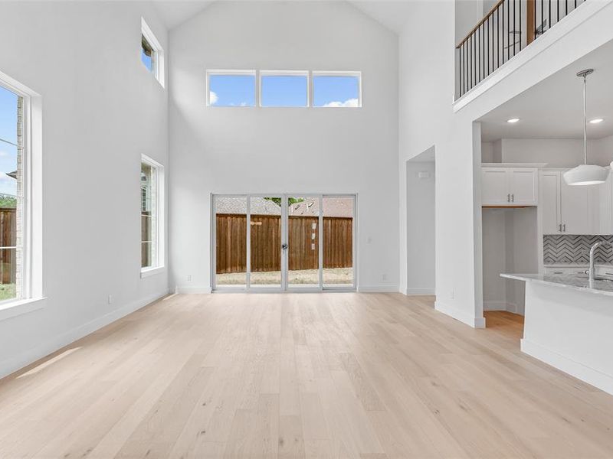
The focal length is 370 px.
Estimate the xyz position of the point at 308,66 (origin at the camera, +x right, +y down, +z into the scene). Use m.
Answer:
(0.03, -3.39, 7.66)

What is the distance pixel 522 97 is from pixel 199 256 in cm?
601

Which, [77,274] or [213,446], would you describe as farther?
[77,274]

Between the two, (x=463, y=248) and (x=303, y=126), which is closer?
(x=463, y=248)

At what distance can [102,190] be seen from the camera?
4.62 meters

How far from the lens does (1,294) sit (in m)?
3.16

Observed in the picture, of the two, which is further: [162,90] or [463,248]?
[162,90]

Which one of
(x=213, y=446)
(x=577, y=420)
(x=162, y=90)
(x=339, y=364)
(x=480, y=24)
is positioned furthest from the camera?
(x=162, y=90)

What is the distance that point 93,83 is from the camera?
4430 millimetres

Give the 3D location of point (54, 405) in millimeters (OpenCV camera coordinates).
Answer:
(-1752, 1224, 2488)

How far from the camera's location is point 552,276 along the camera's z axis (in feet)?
11.9

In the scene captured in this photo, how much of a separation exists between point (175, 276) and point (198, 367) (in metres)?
4.54

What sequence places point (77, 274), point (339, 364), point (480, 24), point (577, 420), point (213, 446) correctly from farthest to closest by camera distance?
point (480, 24)
point (77, 274)
point (339, 364)
point (577, 420)
point (213, 446)

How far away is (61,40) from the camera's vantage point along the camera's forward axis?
3.81m

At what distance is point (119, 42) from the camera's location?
512 cm

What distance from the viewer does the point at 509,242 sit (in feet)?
19.5

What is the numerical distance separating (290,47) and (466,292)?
231 inches

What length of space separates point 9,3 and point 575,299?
547 centimetres

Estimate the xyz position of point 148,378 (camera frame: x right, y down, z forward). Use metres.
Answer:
(-1.31, 1.24, 3.00)

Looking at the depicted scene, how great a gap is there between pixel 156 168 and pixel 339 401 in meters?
5.96

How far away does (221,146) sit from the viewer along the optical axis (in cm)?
753

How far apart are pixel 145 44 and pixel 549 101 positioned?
6424 mm

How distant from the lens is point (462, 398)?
271cm
